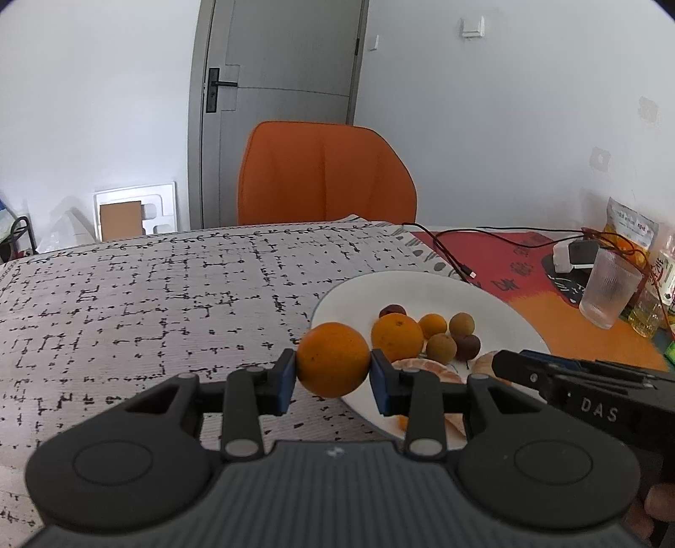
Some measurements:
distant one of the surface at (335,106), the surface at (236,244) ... the surface at (335,106)
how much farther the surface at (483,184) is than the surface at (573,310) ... 0.525 meters
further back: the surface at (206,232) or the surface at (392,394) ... the surface at (206,232)
